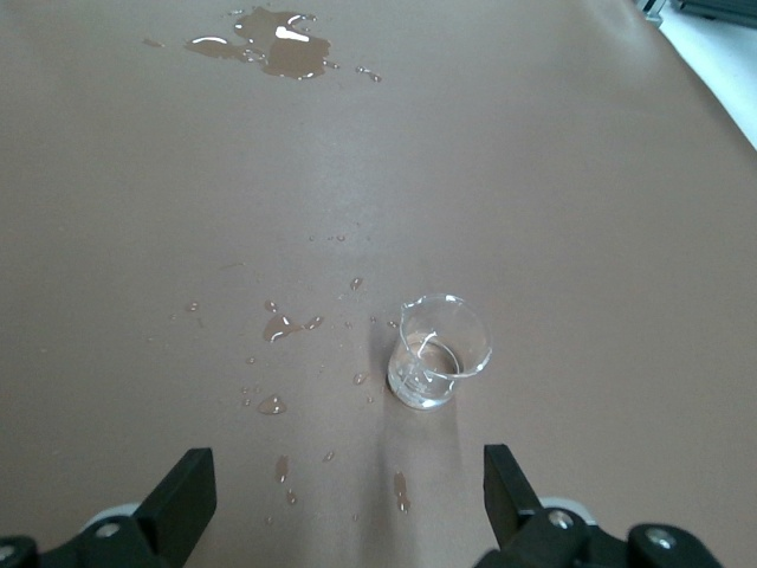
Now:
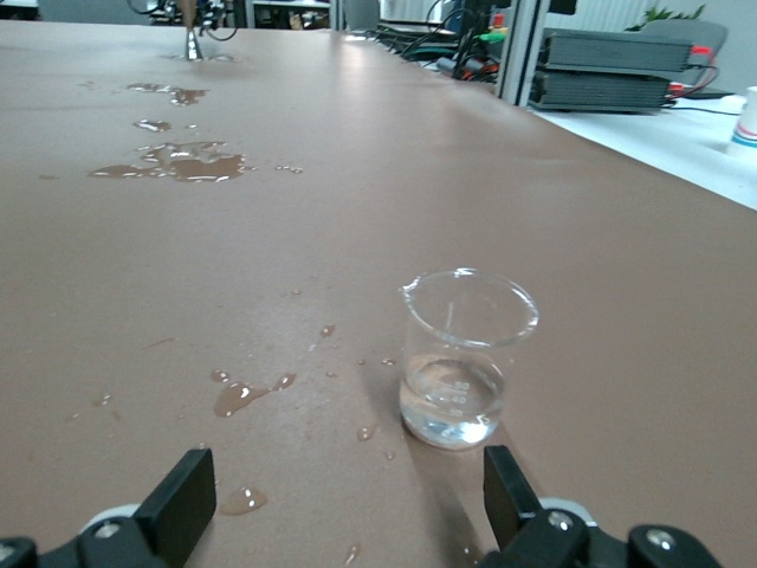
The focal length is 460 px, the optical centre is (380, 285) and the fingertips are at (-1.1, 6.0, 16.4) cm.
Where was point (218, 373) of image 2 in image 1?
[269, 303]
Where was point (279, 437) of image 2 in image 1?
[301, 366]
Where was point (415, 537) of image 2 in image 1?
[369, 465]
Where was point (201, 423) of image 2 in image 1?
[254, 342]
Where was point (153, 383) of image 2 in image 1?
[225, 301]
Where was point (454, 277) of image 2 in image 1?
[443, 303]
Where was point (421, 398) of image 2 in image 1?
[401, 371]
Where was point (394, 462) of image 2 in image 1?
[371, 404]
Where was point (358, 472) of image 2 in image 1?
[346, 406]
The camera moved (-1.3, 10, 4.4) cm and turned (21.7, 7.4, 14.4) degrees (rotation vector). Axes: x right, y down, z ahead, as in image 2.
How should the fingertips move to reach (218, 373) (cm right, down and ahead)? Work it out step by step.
Same point in image 1: (269, 303)
Lens distortion: small
Without the rotation = (269, 303) rotated by (-21.7, -7.4, -14.4) degrees = (221, 534)
Parallax in y = 534 − 373 = 161 px
Pixels from centre = 534 − 285 = 249 px
Depth = (focal length × move down − pixels from centre × move ahead) / parallax = (460 × 10 − 249 × 4.4) / 161 = (4600 − 1095.6) / 161 = 3504.4 / 161 = 21.8 cm
Right of the camera = (x − centre x) × depth / focal length = (218 − 380) × 21.8 / 460 = -7.7 cm
Down from the camera = (y − centre y) × depth / focal length = (373 − 285) × 21.8 / 460 = 4.2 cm
Offset = (right, down, depth) − fingertips = (-7.7, 4.2, 21.8) − (-1.1, 6.0, 16.4) = (-6.6, -1.8, 5.4) cm
If I closed now, would that point be between the fingertips? no
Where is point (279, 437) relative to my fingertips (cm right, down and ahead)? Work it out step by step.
Same point in image 1: (301, 366)
Lens distortion: small
Without the rotation = (301, 366) rotated by (-21.7, -7.4, -14.4) degrees = (272, 604)
Parallax in y = 604 − 437 = 167 px
Pixels from centre = 604 − 285 = 319 px
Depth = (focal length × move down − pixels from centre × move ahead) / parallax = (460 × 10 − 319 × 4.4) / 167 = (4600 − 1403.6) / 167 = 3196.4 / 167 = 19.1 cm
Right of the camera = (x − centre x) × depth / focal length = (279 − 380) × 19.1 / 460 = -4.2 cm
Down from the camera = (y − centre y) × depth / focal length = (437 − 285) × 19.1 / 460 = 6.3 cm
Offset = (right, down, depth) − fingertips = (-4.2, 6.3, 19.1) − (-1.1, 6.0, 16.4) = (-3.1, 0.3, 2.7) cm
If I closed now, would that point be between the fingertips? no
